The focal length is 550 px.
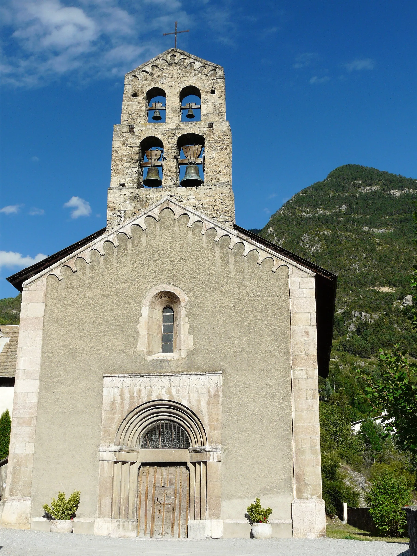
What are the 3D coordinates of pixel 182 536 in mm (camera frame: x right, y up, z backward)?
(-612, -6039, -12820)

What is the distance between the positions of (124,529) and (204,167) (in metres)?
10.5

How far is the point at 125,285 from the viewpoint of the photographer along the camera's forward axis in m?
14.7

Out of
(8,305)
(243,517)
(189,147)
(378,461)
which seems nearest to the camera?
(243,517)

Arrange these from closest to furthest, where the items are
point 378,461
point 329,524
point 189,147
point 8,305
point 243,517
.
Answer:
point 243,517 → point 189,147 → point 329,524 → point 378,461 → point 8,305

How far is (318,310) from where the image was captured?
16750 millimetres

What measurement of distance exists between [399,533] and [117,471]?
1027 cm

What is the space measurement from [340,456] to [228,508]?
121 ft

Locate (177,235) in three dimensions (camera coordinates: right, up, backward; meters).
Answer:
(-0.84, 1.16, -14.99)

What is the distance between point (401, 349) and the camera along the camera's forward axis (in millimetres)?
13367

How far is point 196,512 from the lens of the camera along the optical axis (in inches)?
501

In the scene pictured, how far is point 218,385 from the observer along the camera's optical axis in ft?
43.7

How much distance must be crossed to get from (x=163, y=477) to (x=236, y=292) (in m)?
4.93

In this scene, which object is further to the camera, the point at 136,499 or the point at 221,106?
the point at 221,106

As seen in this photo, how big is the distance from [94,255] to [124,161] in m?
4.00

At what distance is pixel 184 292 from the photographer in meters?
14.5

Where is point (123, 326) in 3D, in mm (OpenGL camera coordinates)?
(-2232, -1255, -14320)

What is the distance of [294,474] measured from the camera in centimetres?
1241

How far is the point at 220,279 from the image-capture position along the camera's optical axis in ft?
47.2

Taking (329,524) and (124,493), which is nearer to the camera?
(124,493)

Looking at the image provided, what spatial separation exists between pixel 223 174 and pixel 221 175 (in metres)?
0.07

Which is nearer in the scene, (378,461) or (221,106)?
(221,106)

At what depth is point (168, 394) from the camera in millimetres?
13484
